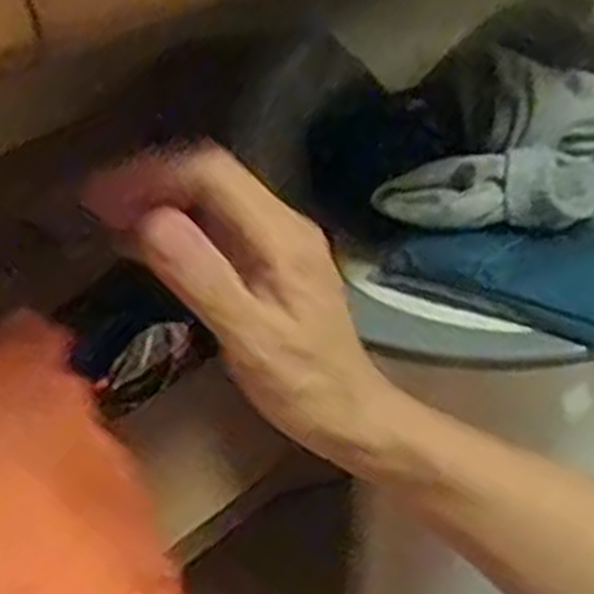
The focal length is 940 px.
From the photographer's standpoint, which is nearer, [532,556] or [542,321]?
[532,556]

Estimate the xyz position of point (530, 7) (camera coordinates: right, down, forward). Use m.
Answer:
(0.180, -0.220, 0.749)

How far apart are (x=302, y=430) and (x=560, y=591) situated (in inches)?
5.63

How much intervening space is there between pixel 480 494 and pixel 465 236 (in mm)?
207

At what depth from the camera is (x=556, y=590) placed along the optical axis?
393mm

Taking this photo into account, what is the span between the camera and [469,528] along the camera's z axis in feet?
1.266

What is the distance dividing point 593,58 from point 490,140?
0.263 metres

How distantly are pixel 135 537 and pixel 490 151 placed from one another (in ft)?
1.022

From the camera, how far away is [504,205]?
54.1 centimetres

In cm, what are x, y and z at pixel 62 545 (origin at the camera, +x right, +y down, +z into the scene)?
(-10.0, 10.6, 40.2)

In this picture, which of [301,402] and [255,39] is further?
[255,39]

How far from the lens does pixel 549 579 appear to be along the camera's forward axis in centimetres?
39.2

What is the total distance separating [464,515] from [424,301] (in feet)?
0.601

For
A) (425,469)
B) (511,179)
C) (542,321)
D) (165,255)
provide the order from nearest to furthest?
(165,255) → (425,469) → (542,321) → (511,179)

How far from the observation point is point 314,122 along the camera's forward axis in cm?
60.5

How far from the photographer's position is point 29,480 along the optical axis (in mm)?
390

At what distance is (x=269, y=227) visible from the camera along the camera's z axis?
1.119 feet

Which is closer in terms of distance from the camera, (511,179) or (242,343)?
(242,343)

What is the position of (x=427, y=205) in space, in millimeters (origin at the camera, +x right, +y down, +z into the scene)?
(76, -52, 554)

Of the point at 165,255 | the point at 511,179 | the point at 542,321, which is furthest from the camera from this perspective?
the point at 511,179

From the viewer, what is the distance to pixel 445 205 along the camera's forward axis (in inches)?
21.70

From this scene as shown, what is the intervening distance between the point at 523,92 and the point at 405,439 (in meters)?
0.299

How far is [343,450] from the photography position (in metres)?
0.361
